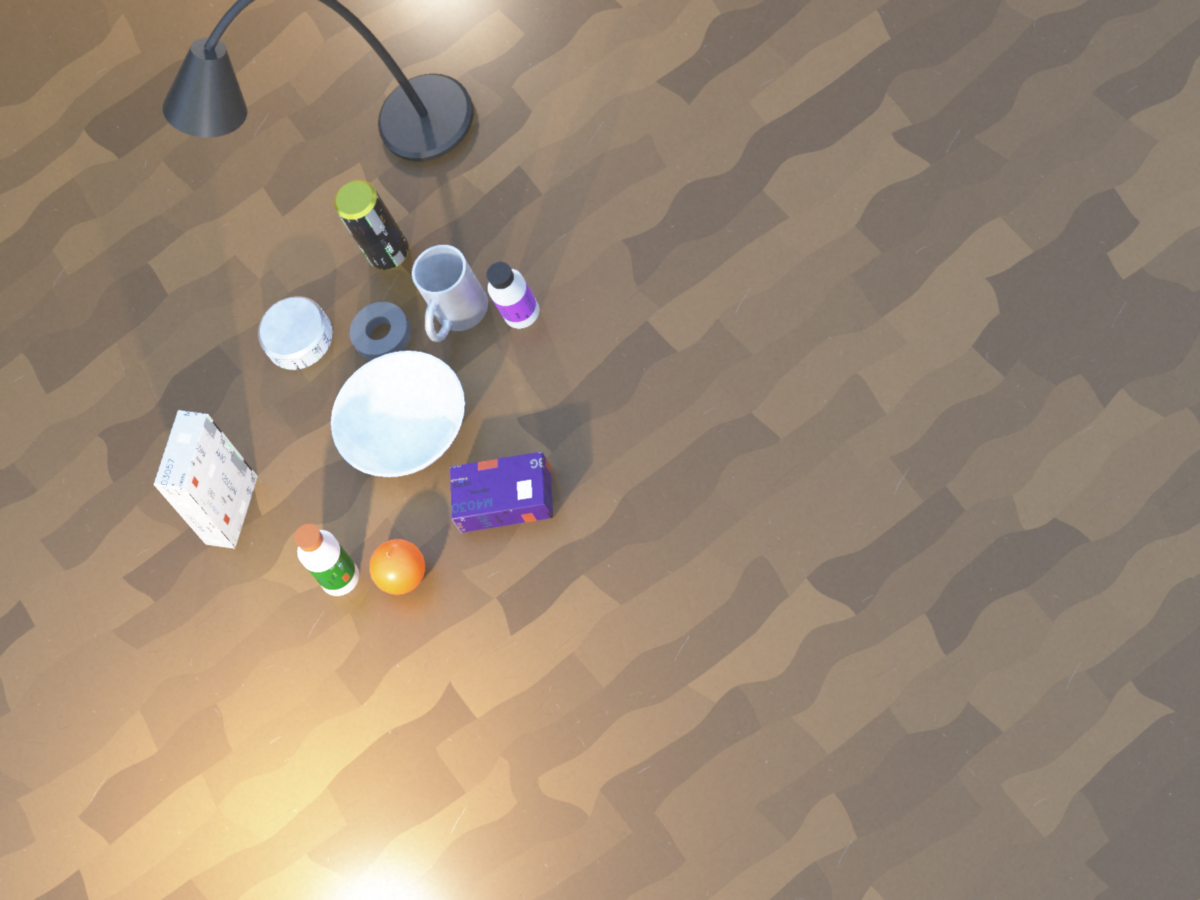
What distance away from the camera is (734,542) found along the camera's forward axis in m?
3.898

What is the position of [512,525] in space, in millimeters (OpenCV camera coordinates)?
(-101, 87, 3980)

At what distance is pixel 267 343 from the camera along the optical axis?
13.558 feet

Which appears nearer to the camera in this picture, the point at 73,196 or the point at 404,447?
the point at 404,447

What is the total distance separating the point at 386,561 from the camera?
12.912ft

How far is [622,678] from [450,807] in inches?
9.40

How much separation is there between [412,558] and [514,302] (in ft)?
1.090

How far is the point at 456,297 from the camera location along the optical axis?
4.047 meters

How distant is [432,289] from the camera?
13.491ft

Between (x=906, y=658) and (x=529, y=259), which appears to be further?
(x=529, y=259)

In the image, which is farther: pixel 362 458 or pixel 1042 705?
pixel 362 458

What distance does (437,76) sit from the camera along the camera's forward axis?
425.9 centimetres

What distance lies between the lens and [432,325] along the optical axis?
404.4cm

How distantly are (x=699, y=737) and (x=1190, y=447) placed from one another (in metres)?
0.627

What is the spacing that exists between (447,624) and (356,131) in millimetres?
690

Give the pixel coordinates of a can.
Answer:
(371,224)

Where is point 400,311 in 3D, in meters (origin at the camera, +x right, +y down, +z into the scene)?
(-0.238, -0.165, 4.123)

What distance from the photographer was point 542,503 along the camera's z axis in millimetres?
3938
